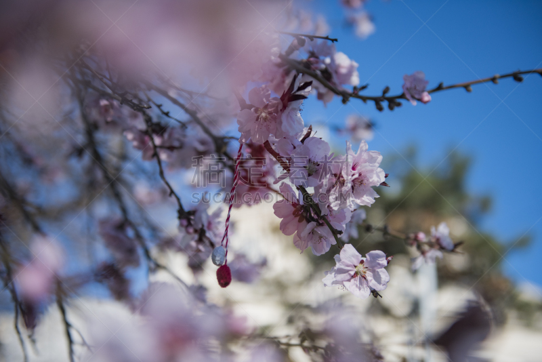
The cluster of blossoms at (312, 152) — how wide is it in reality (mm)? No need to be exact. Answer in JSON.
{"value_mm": 61}
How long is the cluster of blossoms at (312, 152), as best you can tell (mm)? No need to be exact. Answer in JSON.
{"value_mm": 134}
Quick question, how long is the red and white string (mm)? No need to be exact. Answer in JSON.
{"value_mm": 69}
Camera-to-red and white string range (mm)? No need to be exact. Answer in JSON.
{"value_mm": 178}
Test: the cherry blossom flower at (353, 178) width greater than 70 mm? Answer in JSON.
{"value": false}
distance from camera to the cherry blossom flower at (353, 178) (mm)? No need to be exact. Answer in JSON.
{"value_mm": 173}
